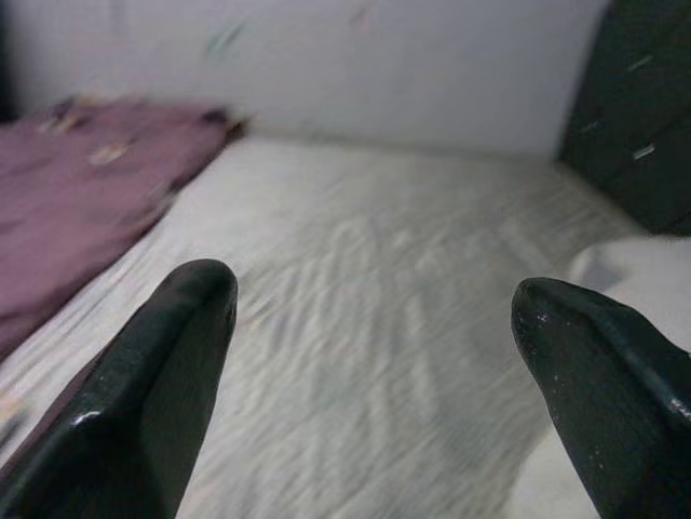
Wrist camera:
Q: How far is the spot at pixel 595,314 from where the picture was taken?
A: 7.4 cm
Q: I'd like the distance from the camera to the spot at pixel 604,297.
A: 8.1 cm
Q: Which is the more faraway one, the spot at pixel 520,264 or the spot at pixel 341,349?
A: The spot at pixel 520,264
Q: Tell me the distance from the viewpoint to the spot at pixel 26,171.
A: 99.1 cm
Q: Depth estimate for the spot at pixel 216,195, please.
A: 101.5 cm
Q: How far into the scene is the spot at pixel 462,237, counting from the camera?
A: 93.1 cm
